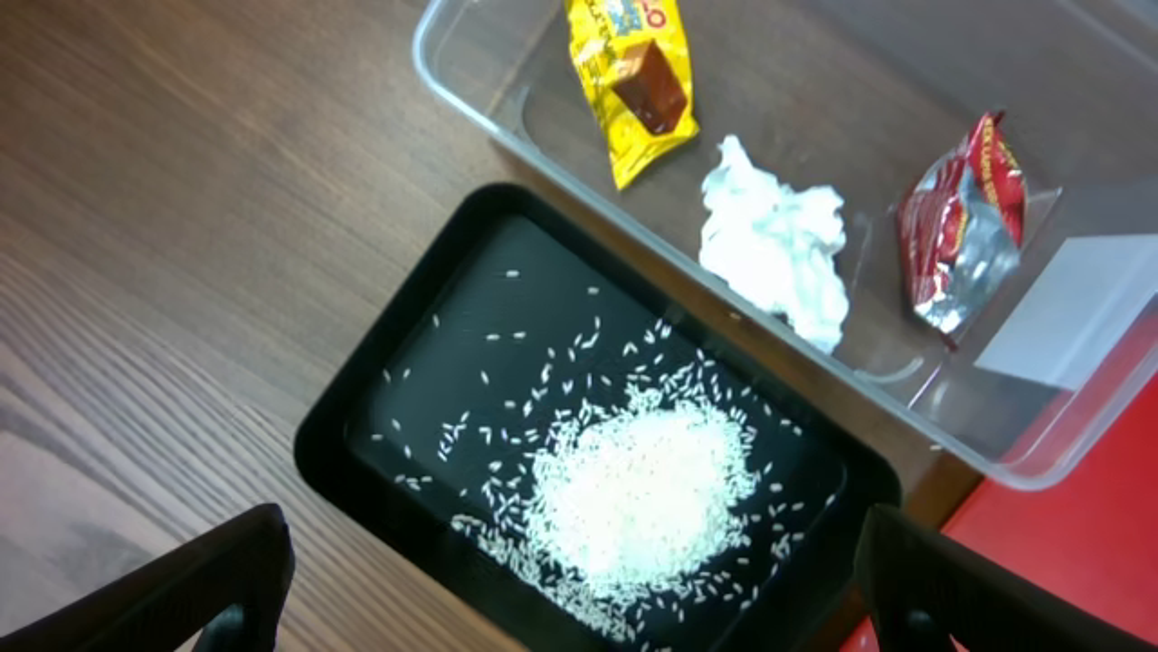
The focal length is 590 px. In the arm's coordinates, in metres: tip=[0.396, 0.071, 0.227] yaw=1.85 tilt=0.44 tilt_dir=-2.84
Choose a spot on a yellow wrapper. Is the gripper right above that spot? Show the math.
Yellow wrapper: at (617, 26)
Spot straight below the gripper: (581, 380)
Error right in the picture ≈ 0.015 m
Error up in the picture ≈ 0.171 m
Picture right, in the arm's axes = (cos(yaw), sin(yaw)) = (cos(1.85), sin(1.85)) = (-0.276, 0.961)
Picture up, in the arm's axes = (-sin(yaw), cos(yaw)) = (-0.961, -0.276)
Move = error right × picture right + error up × picture up = 0.015 × (-0.276, 0.961) + 0.171 × (-0.961, -0.276) = (-0.168, -0.033) m
Target = tip + move = (0.396, 0.071) + (-0.168, -0.033) = (0.228, 0.038) m
Distance to move = √((-0.168)² + (-0.033)²) = 0.171 m
Lined up (within 0.02 m)? 0.171 ≥ 0.02, so no
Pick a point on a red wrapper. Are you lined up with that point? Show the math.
Red wrapper: at (963, 207)
Spot straight below the gripper: (581, 380)
Error right in the picture ≈ 0.181 m
Error up in the picture ≈ 0.091 m
Picture right, in the arm's axes = (cos(yaw), sin(yaw)) = (cos(1.85), sin(1.85)) = (-0.276, 0.961)
Picture up, in the arm's axes = (-sin(yaw), cos(yaw)) = (-0.961, -0.276)
Move = error right × picture right + error up × picture up = 0.181 × (-0.276, 0.961) + 0.091 × (-0.961, -0.276) = (-0.137, 0.149) m
Target = tip + move = (0.396, 0.071) + (-0.137, 0.149) = (0.259, 0.220) m
Distance to move = √((-0.137)² + 0.149²) = 0.202 m
Lined up (within 0.02 m)? 0.202 ≥ 0.02, so no
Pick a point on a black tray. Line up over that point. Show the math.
Black tray: at (464, 299)
Spot straight below the gripper: (581, 380)
Error right in the picture ≈ -0.067 m
Error up in the picture ≈ 0.044 m
Picture right, in the arm's axes = (cos(yaw), sin(yaw)) = (cos(1.85), sin(1.85)) = (-0.276, 0.961)
Picture up, in the arm's axes = (-sin(yaw), cos(yaw)) = (-0.961, -0.276)
Move = error right × picture right + error up × picture up = -0.067 × (-0.276, 0.961) + 0.044 × (-0.961, -0.276) = (-0.024, -0.077) m
Target = tip + move = (0.396, 0.071) + (-0.024, -0.077) = (0.372, -0.006) m
Distance to move = √((-0.024)² + (-0.077)²) = 0.081 m
Lined up before moving (within 0.02 m)? 0.081 ≥ 0.02, so no
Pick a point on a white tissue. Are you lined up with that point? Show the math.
White tissue: at (773, 227)
Spot straight below the gripper: (581, 380)
Error right in the picture ≈ 0.096 m
Error up in the picture ≈ 0.082 m
Picture right, in the arm's axes = (cos(yaw), sin(yaw)) = (cos(1.85), sin(1.85)) = (-0.276, 0.961)
Picture up, in the arm's axes = (-sin(yaw), cos(yaw)) = (-0.961, -0.276)
Move = error right × picture right + error up × picture up = 0.096 × (-0.276, 0.961) + 0.082 × (-0.961, -0.276) = (-0.105, 0.070) m
Target = tip + move = (0.396, 0.071) + (-0.105, 0.070) = (0.291, 0.141) m
Distance to move = √((-0.105)² + 0.070²) = 0.126 m
Lined up (within 0.02 m)? 0.126 ≥ 0.02, so no
